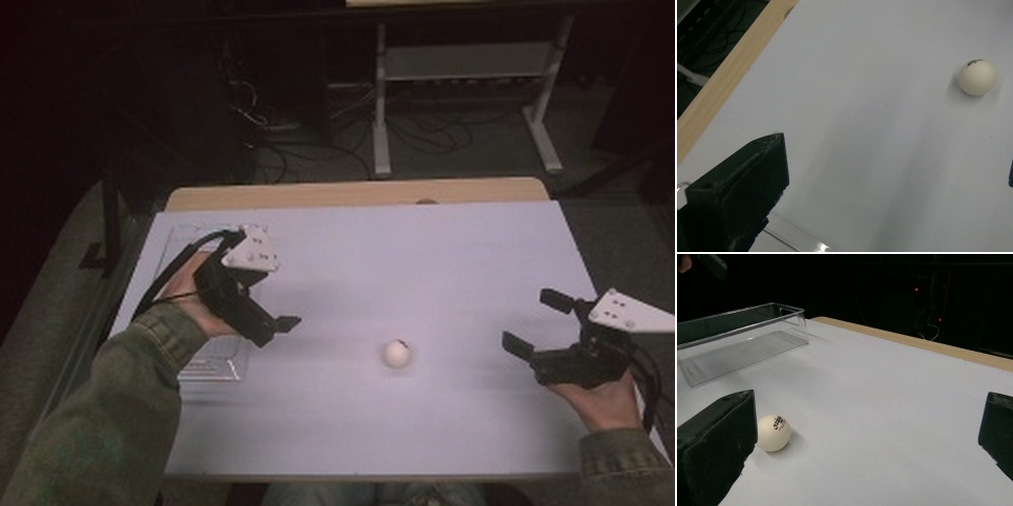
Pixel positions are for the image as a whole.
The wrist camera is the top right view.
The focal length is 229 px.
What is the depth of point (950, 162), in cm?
24.7
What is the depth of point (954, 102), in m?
0.274
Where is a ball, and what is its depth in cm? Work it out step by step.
Location: (977, 77)
Edges: (963, 68), (992, 87)
Span in the image = √((992 - 963)² + (87 - 68)²) = 35 px
True span ≈ 3.7 cm
Depth = focal length · true span / span in the image = 229 · 3.7 / 35 = 24.2 cm
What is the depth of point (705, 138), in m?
0.332
